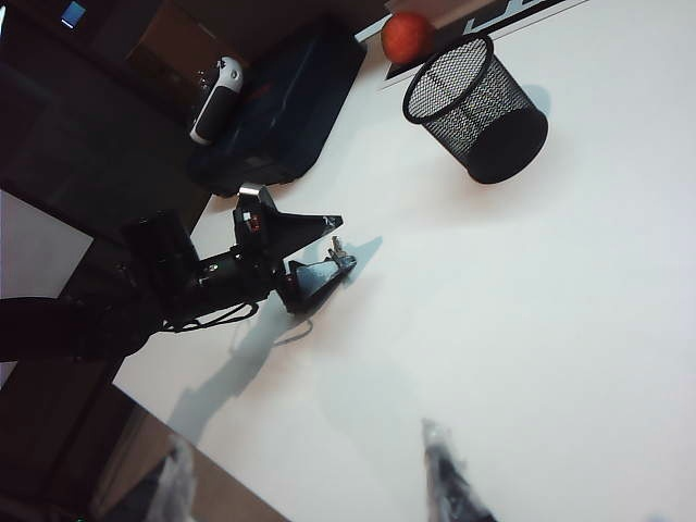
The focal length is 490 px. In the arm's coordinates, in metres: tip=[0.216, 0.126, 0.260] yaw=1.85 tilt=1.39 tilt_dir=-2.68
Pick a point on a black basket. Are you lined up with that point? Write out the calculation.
Black basket: at (475, 103)
Where the gripper would land if lowered straight down: below the image
Gap right in the image ≈ -0.001 m
Gap up in the image ≈ 0.328 m
Image right, in the arm's axes = (cos(yaw), sin(yaw)) = (cos(1.85), sin(1.85)) = (-0.276, 0.961)
Image up, in the arm's axes = (-sin(yaw), cos(yaw)) = (-0.961, -0.276)
Move = gap right × image right + gap up × image up = -0.001 × (-0.276, 0.961) + 0.328 × (-0.961, -0.276) = (-0.315, -0.091) m
New position = tip + move = (0.216, 0.126) + (-0.315, -0.091) = (-0.099, 0.035) m
Distance to move = √((-0.315)² + (-0.091)²) = 0.328 m
Lined up (within 0.02 m)? 0.328 ≥ 0.02, so no
